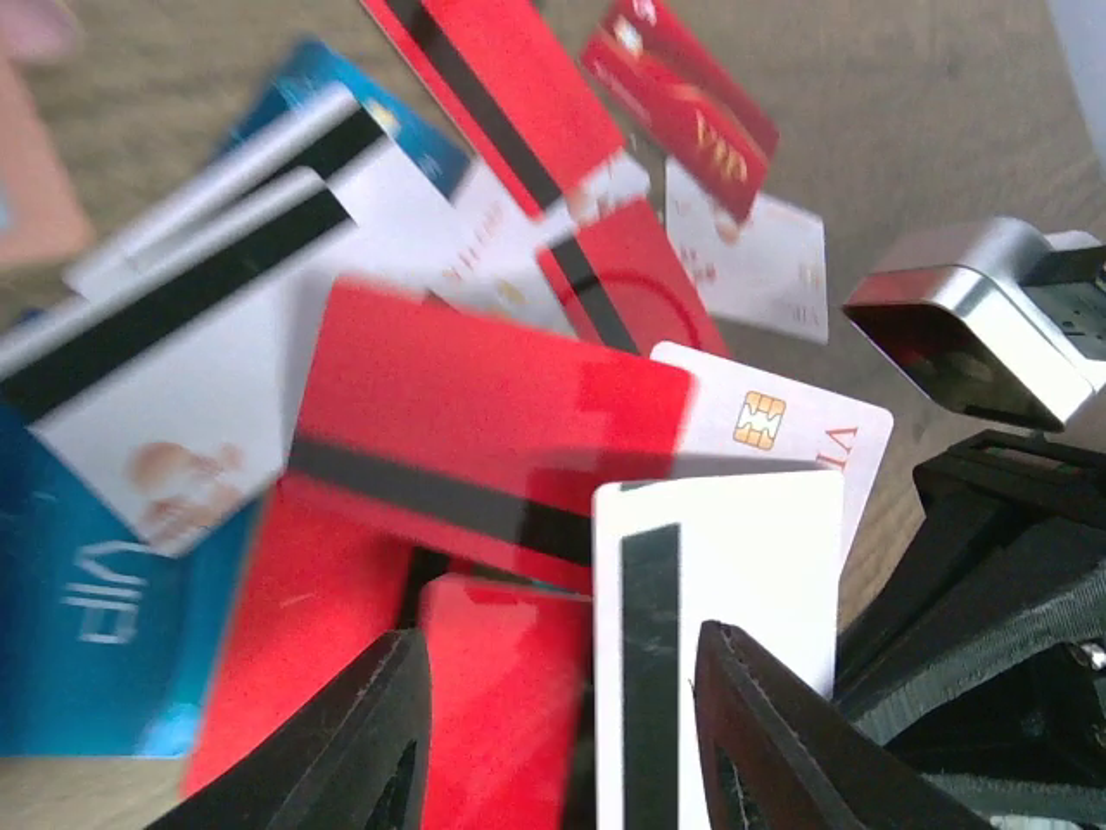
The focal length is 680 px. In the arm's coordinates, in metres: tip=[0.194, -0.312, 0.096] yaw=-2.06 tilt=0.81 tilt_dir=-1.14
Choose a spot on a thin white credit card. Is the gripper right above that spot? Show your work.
Thin white credit card: at (681, 562)
Going straight down, the gripper lands at: (377, 616)
Gap right in the image ~ 0.043 m
Gap up in the image ~ 0.014 m
Image right, in the arm's axes = (cos(yaw), sin(yaw)) = (cos(-2.06), sin(-2.06)) = (-0.470, -0.883)
Image up, in the arm's axes = (-sin(yaw), cos(yaw)) = (0.883, -0.470)
Move = gap right * image right + gap up * image up = 0.043 * (-0.470, -0.883) + 0.014 * (0.883, -0.470) = (-0.008, -0.045) m
New position = tip + move = (0.194, -0.312) + (-0.008, -0.045) = (0.186, -0.357) m
Distance to move = sqrt((-0.008)**2 + (-0.045)**2) = 0.046 m
Lined up (within 0.02 m)? 0.046 >= 0.02, so no
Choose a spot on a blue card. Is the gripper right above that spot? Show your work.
Blue card: at (313, 64)
Going straight down, the gripper lands at: (377, 616)
Gap right in the image ~ -0.025 m
Gap up in the image ~ 0.142 m
Image right, in the arm's axes = (cos(yaw), sin(yaw)) = (cos(-2.06), sin(-2.06)) = (-0.470, -0.883)
Image up, in the arm's axes = (-sin(yaw), cos(yaw)) = (0.883, -0.470)
Move = gap right * image right + gap up * image up = -0.025 * (-0.470, -0.883) + 0.142 * (0.883, -0.470) = (0.137, -0.045) m
New position = tip + move = (0.194, -0.312) + (0.137, -0.045) = (0.331, -0.357) m
Distance to move = sqrt(0.137**2 + (-0.045)**2) = 0.144 m
Lined up (within 0.02 m)? 0.144 >= 0.02, so no
